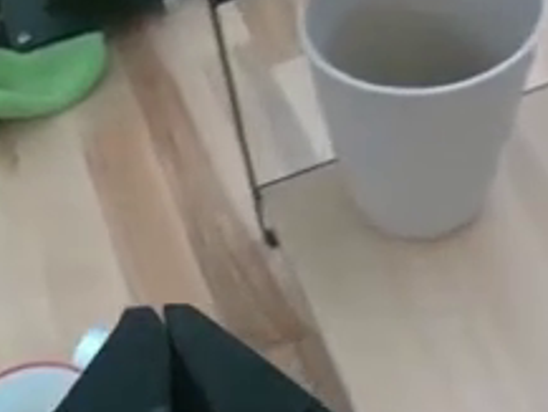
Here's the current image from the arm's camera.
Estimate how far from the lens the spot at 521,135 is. Approx. 43.7 cm.
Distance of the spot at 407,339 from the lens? Approx. 38.1 cm.
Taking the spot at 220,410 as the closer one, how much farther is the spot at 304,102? Approx. 45.0 cm.
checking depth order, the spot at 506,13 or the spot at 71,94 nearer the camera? The spot at 506,13.
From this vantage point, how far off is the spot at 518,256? Approx. 39.9 cm.
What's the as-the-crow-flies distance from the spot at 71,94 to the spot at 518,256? Approx. 29.6 cm.
